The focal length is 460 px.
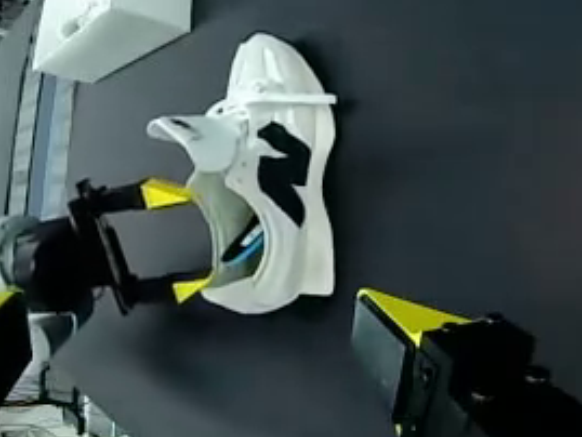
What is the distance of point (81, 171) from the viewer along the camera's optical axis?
891mm

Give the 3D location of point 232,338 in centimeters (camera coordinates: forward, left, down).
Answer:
(54.2, 6.6, 14.8)

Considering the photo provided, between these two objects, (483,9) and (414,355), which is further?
(483,9)

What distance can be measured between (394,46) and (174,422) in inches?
22.68

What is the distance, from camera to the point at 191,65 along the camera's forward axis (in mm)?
628

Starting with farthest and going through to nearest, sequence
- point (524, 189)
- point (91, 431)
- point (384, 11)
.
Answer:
point (91, 431) → point (384, 11) → point (524, 189)

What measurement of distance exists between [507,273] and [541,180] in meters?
0.075

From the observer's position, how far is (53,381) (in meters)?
1.819

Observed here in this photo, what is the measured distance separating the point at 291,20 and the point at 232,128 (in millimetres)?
188

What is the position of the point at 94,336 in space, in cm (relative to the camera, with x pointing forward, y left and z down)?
(81.0, 36.8, 24.4)

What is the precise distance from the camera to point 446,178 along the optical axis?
0.372 meters

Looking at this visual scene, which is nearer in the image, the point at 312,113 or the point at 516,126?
the point at 516,126

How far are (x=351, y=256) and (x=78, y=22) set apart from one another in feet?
2.143

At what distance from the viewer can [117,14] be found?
0.549 metres

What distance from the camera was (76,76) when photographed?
0.821m

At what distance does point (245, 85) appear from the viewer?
443 mm

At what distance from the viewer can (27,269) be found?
12.93 inches

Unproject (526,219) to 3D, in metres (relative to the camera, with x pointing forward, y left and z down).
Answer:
(0.324, -0.186, 0.009)

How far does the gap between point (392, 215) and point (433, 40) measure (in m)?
0.161

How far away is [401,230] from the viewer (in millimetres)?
401

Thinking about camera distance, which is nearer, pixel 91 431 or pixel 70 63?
pixel 70 63

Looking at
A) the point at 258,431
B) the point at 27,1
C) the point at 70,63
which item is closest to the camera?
the point at 258,431

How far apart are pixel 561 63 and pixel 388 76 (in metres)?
0.169
